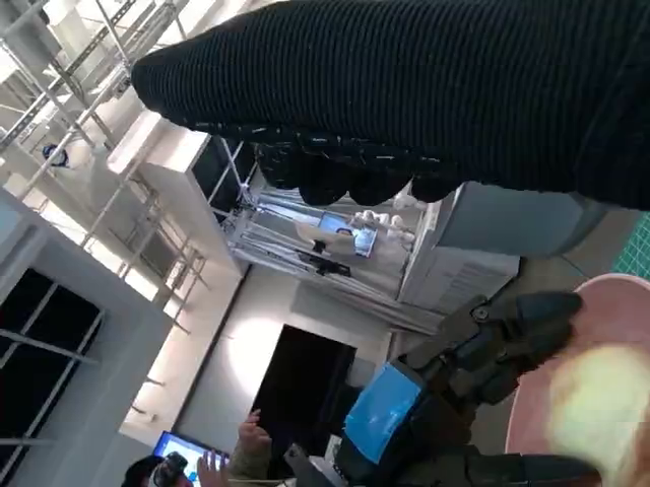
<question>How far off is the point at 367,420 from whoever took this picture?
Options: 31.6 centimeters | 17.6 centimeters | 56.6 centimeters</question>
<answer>17.6 centimeters</answer>
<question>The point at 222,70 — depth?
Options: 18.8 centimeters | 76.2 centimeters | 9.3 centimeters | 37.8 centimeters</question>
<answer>9.3 centimeters</answer>
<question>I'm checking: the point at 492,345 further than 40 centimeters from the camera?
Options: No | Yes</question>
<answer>No</answer>
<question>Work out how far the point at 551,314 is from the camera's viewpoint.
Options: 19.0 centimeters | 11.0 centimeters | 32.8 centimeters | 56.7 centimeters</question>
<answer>19.0 centimeters</answer>
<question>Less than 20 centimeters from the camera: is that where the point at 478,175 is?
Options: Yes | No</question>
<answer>Yes</answer>
